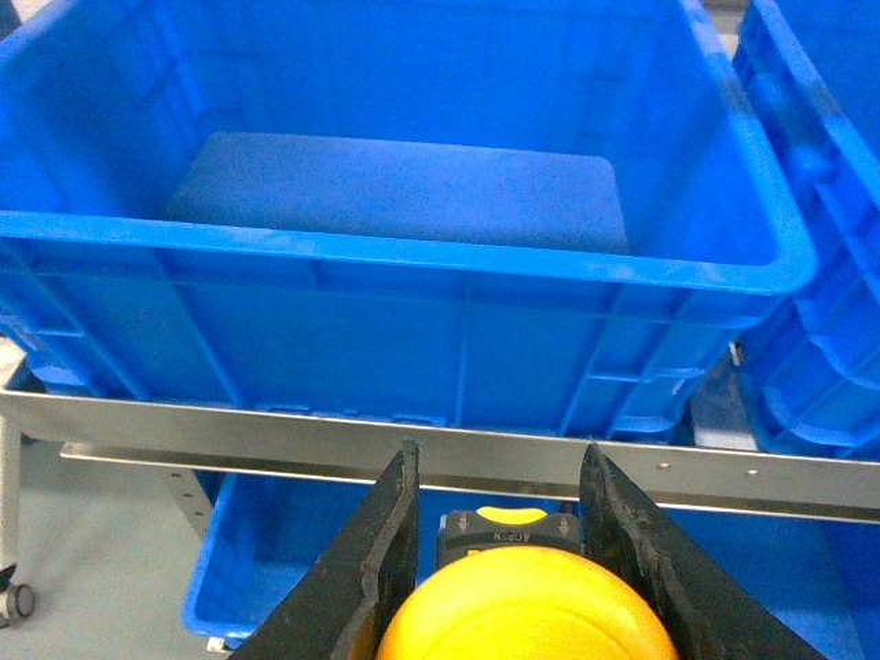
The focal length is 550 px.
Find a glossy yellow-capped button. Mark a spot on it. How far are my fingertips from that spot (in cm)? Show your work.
Where the fingertips would meet: at (501, 464), depth ≈ 10.1 cm
Glossy yellow-capped button: at (523, 611), depth ≈ 6.5 cm
Forward = object depth - fingertip depth = 6.5 - 10.1 = -3.6 cm
Right of the fingertips ≈ -0.1 cm
Down from the fingertips ≈ 0.9 cm
Distance = sqrt(forward^2 + right^2 + down^2) = sqrt((-3.6)^2 + (-0.1)^2 + 0.9^2) = 3.7 cm
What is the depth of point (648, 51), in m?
0.45
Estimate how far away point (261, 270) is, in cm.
23.8
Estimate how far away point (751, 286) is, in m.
0.22
